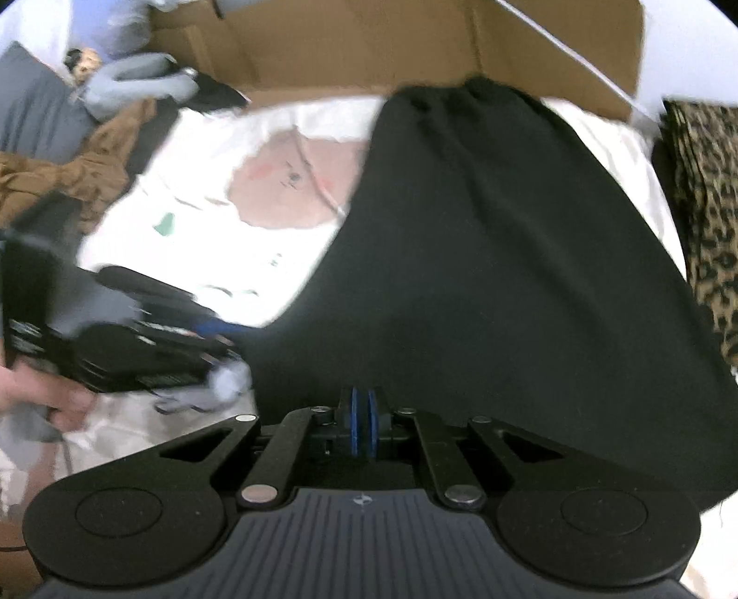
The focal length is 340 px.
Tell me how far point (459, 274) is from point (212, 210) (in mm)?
317

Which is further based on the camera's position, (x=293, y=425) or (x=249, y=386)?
(x=249, y=386)

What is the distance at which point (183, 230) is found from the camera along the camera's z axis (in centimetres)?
40.0

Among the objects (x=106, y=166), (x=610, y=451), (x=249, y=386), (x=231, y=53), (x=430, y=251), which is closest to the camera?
(x=610, y=451)

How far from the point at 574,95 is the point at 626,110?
3.25 inches

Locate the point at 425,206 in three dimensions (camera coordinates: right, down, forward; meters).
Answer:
(0.052, -0.086, 0.310)

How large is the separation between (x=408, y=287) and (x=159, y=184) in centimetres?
46.0

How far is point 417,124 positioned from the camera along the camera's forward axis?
0.37m

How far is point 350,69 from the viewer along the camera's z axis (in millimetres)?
536

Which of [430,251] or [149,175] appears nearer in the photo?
[430,251]

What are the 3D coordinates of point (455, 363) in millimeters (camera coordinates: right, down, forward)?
(58, 43, 228)

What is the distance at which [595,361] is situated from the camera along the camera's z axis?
0.667 feet

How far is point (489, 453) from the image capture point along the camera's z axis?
0.220ft

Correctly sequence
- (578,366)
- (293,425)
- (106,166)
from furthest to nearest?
(106,166) → (578,366) → (293,425)

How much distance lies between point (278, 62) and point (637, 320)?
0.74 metres

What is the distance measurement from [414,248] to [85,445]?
1.291 feet

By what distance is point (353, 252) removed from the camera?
11.77 inches

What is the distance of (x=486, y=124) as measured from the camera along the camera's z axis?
1.085 feet

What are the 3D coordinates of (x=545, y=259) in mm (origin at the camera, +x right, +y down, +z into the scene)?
(143, -34, 255)

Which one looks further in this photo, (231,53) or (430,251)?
(231,53)

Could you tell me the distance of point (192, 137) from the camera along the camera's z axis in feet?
1.70

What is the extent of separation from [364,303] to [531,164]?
215 millimetres

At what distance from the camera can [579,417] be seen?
0.617 feet
